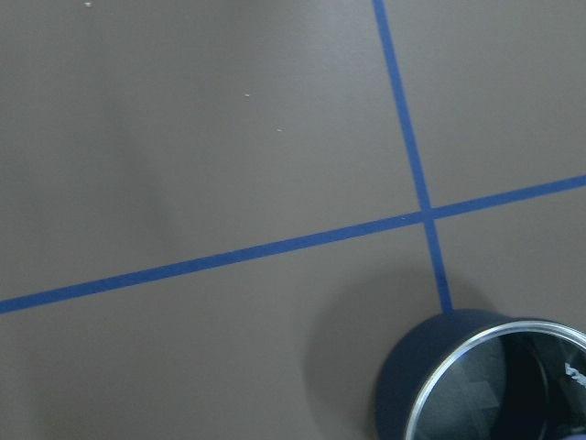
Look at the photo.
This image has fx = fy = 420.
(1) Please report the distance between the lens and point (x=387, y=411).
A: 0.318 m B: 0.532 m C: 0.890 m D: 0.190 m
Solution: A: 0.318 m
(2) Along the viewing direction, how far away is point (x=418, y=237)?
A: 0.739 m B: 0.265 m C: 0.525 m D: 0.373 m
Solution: D: 0.373 m
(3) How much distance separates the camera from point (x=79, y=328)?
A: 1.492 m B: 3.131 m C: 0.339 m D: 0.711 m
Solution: C: 0.339 m
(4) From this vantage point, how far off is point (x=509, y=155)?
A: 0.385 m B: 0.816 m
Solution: A: 0.385 m
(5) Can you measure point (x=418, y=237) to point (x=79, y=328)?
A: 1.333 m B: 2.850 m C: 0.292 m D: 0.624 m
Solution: C: 0.292 m
